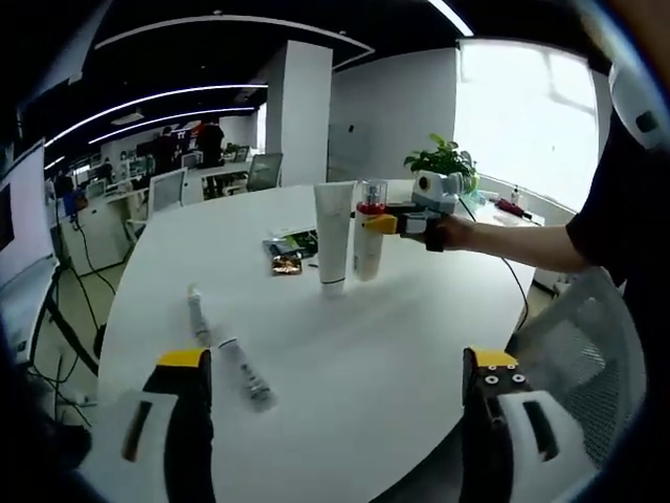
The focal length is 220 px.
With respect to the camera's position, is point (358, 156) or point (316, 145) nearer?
point (316, 145)

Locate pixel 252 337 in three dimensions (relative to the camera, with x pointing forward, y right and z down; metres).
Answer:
(0.278, -0.122, 0.122)

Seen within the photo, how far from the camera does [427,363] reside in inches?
9.84

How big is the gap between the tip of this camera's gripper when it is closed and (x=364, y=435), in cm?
14.7

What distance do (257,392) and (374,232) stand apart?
0.880 feet

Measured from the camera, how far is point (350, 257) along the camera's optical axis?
497 mm

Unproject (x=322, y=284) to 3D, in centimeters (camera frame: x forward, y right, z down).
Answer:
(35.7, -2.6, 5.4)

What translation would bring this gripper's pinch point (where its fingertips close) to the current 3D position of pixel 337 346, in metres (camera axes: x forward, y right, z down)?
(0.154, 0.000, 0.077)

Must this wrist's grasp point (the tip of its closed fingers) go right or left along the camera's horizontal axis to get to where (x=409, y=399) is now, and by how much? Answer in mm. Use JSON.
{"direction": "right", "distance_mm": 84}

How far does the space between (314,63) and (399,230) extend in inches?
128.11

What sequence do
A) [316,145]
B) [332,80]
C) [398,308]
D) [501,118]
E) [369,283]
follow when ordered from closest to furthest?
[398,308]
[369,283]
[501,118]
[316,145]
[332,80]

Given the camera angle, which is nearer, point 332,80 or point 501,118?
point 501,118

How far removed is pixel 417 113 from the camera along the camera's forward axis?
2353 millimetres

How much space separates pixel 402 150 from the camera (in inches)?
106.53

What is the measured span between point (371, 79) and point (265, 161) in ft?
7.377

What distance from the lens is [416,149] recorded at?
2.549 metres

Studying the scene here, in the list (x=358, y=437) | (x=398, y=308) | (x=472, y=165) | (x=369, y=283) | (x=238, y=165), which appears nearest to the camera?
(x=358, y=437)

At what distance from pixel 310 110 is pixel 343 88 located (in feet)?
3.906

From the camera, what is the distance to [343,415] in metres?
0.189

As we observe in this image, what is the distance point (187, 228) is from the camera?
61.8cm

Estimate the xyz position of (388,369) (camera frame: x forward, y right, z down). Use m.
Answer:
(0.246, 0.063, 0.148)

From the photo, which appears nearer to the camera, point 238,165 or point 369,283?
point 369,283

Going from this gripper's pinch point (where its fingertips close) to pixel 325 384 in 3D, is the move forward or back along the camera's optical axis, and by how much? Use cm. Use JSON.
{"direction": "forward", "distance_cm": 10.1}

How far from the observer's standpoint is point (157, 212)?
125.8 cm

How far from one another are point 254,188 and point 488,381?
2.408m

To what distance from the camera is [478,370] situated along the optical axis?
0.234ft

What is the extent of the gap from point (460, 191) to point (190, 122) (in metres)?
6.257
